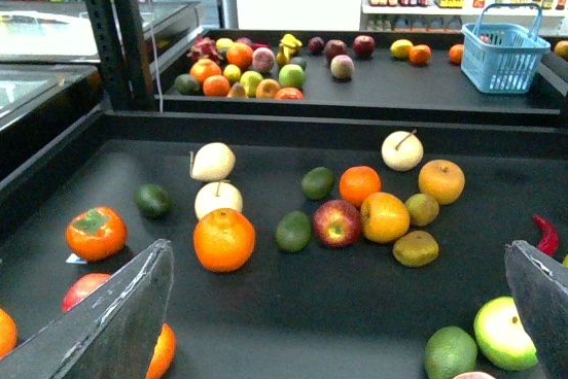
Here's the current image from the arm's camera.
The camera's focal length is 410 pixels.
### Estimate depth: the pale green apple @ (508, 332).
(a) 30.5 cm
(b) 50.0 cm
(b) 50.0 cm

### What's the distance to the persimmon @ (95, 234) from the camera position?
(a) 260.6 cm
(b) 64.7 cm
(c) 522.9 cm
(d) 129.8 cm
(b) 64.7 cm

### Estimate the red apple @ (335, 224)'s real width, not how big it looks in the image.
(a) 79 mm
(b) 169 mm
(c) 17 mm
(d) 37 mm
(a) 79 mm

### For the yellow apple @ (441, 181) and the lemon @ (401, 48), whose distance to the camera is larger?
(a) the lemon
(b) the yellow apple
(a) the lemon

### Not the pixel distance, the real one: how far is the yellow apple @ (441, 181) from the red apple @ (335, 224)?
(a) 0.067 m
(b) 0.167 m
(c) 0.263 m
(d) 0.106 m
(c) 0.263 m

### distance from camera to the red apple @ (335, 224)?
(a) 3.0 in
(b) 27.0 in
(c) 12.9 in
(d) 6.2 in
(b) 27.0 in

